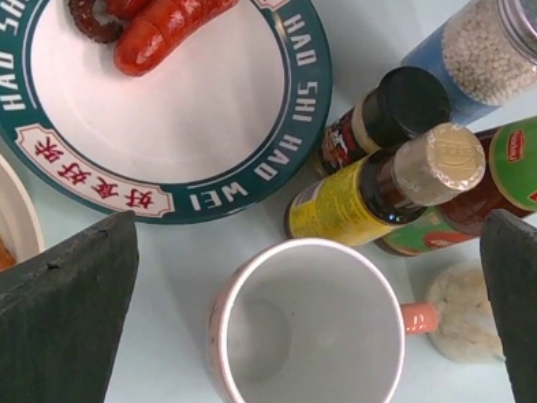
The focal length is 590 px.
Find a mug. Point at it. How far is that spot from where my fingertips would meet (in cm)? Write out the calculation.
Where the fingertips would meet: at (308, 225), depth ≈ 14.9 cm
Mug: at (312, 325), depth ≈ 30.3 cm
Forward = object depth - fingertip depth = 30.3 - 14.9 = 15.4 cm
Right of the fingertips ≈ 0.0 cm
Down from the fingertips ≈ 7.2 cm
Distance = √(forward² + right² + down²) = √(15.4² + 0.0² + 7.2²) = 17.0 cm
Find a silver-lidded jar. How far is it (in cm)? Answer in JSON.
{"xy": [529, 26], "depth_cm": 27.1}
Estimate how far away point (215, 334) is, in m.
0.226
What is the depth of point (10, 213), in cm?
28.8
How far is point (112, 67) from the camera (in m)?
0.340
